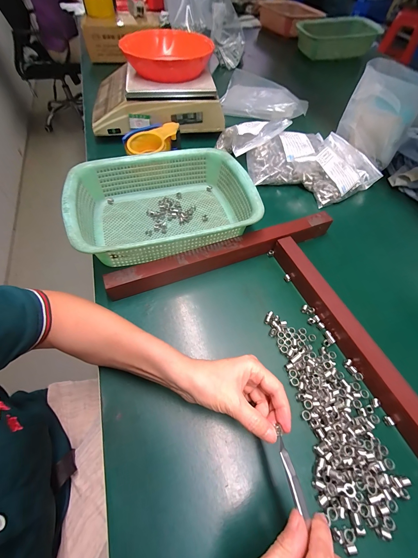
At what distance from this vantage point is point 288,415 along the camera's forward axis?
23.4 centimetres

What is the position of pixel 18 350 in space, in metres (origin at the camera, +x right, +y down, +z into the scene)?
(-0.206, 0.077, 0.260)

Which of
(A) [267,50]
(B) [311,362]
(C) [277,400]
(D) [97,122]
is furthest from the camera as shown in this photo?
(A) [267,50]

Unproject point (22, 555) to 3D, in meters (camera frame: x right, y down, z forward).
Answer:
(-0.152, 0.225, 0.195)

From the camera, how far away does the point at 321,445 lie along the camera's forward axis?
0.885 ft

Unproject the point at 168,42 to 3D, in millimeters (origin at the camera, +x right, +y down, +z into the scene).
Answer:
(-102, -601, 613)

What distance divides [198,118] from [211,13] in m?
0.595

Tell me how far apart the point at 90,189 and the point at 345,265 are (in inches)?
20.31

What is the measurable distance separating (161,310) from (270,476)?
0.776 feet

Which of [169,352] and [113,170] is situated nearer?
[169,352]

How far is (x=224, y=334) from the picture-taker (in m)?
0.351

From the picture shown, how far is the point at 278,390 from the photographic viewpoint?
0.243 metres

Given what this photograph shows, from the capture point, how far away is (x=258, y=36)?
3.834ft

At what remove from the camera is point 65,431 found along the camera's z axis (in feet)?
1.348

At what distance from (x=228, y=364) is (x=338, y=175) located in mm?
458

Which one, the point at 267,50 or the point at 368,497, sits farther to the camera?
the point at 267,50

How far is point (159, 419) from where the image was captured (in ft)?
0.939

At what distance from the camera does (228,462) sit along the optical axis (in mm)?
266

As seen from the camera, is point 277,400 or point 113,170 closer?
point 277,400

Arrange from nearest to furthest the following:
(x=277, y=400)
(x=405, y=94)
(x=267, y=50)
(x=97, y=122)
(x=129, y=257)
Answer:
(x=277, y=400) → (x=129, y=257) → (x=405, y=94) → (x=97, y=122) → (x=267, y=50)

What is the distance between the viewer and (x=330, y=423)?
0.278 metres

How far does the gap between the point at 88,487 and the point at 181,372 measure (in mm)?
247

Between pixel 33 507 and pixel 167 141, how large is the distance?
24.70 inches
